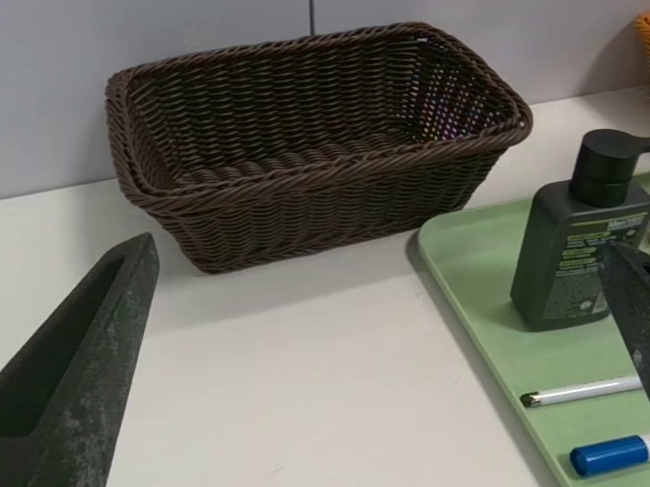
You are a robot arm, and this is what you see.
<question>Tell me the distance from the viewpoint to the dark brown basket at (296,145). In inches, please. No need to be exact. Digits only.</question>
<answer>22</answer>
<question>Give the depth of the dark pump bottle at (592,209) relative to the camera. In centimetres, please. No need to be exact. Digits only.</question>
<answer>34</answer>
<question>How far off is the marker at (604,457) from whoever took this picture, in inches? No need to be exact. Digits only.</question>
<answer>13</answer>
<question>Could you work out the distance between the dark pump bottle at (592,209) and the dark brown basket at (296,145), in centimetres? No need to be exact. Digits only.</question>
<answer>30</answer>
